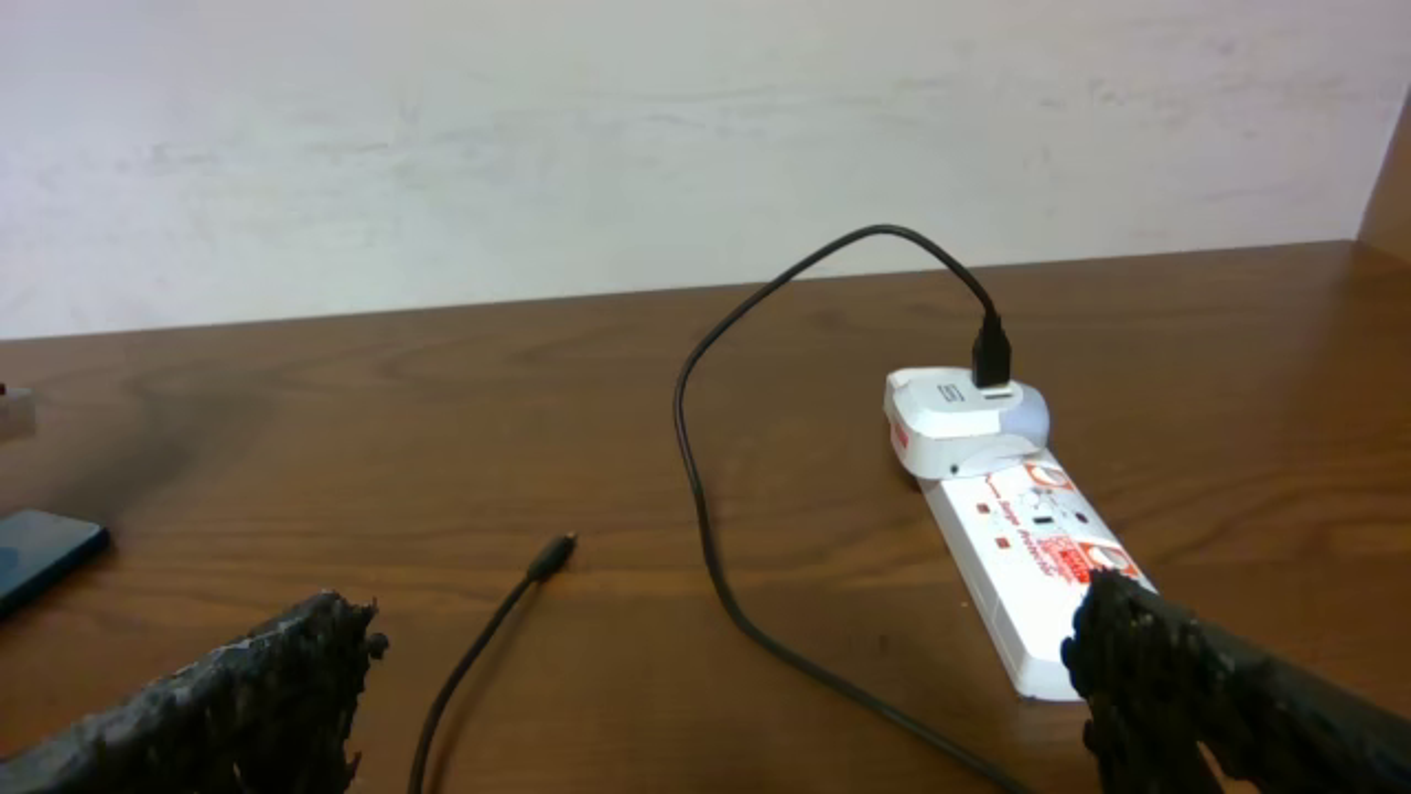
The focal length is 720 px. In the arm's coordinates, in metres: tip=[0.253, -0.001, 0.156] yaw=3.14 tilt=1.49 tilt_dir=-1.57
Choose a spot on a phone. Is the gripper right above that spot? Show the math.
Phone: pixel (51, 541)
Spot straight below the gripper: below the picture
Offset right in the picture ≈ -0.356 m
Offset up in the picture ≈ 0.220 m
Picture right, in the arm's axes = (cos(yaw), sin(yaw)) = (cos(3.14), sin(3.14)) = (-1.000, 0.002)
Picture up, in the arm's axes = (-sin(yaw), cos(yaw)) = (-0.002, -1.000)
Move = offset right × picture right + offset up × picture up = -0.356 × (-1.000, 0.002) + 0.220 × (-0.002, -1.000) = (0.356, -0.221) m
Goal = tip + move = (0.253, -0.001) + (0.356, -0.221) = (0.609, -0.222) m
Distance to move = √(0.356² + (-0.221)²) = 0.419 m
Lined up (within 0.02 m)? 0.419 ≥ 0.02, so no
